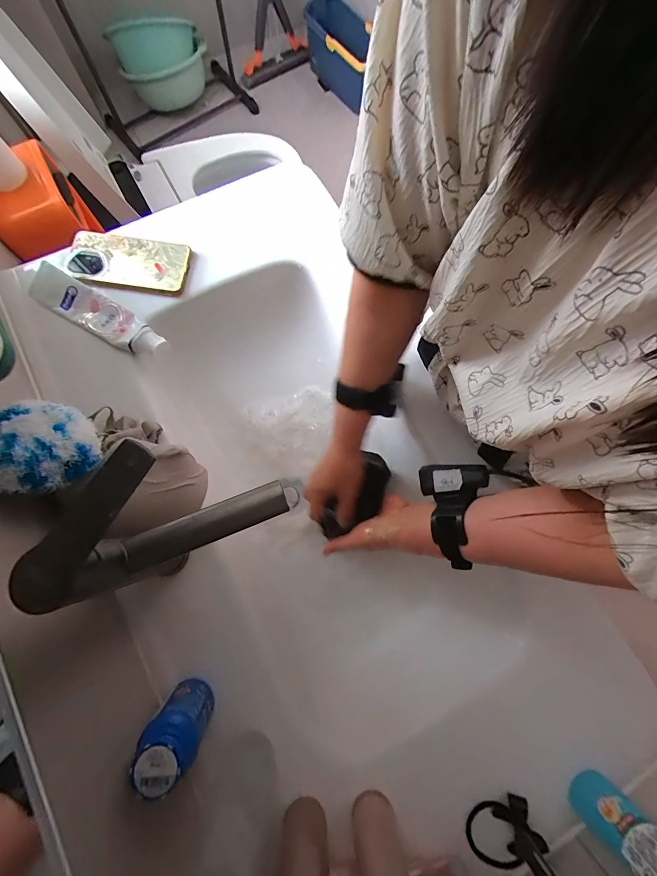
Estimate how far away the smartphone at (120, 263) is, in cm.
47.4
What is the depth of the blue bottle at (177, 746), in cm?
31.4
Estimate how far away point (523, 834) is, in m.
0.33
